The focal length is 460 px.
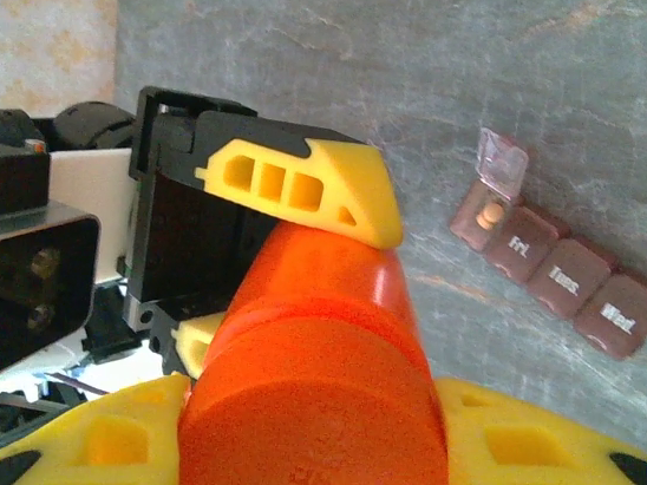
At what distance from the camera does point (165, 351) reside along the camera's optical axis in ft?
0.565

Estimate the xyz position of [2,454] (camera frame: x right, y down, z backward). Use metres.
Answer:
(-0.043, 0.028, -0.062)

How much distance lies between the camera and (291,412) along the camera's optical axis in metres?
0.070

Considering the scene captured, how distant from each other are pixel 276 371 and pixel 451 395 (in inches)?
1.24

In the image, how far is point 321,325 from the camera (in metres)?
0.085

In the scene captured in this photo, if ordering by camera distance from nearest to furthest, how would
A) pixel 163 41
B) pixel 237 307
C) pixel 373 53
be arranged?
pixel 237 307 → pixel 373 53 → pixel 163 41

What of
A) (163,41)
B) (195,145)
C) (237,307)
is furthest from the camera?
(163,41)

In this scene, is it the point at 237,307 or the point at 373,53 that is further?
the point at 373,53

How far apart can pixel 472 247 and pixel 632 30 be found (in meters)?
0.133

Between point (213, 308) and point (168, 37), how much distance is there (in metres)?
0.431

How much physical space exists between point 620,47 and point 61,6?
66.6 centimetres

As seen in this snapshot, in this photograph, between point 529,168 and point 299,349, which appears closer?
point 299,349

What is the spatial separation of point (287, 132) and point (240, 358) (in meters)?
0.076

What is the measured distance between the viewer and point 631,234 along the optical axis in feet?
0.759

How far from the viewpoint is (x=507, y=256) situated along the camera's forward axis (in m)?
0.257

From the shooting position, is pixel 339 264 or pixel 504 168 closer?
pixel 339 264

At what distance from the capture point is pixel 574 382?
26.9 cm

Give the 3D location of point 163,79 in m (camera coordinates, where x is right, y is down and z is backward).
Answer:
(-0.186, -0.189, -0.527)

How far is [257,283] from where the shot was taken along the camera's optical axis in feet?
0.364

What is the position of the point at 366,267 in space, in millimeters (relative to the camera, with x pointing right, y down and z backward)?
(11, 6, -117)

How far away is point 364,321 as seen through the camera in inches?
3.63

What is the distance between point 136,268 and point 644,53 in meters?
0.244

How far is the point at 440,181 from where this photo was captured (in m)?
0.301
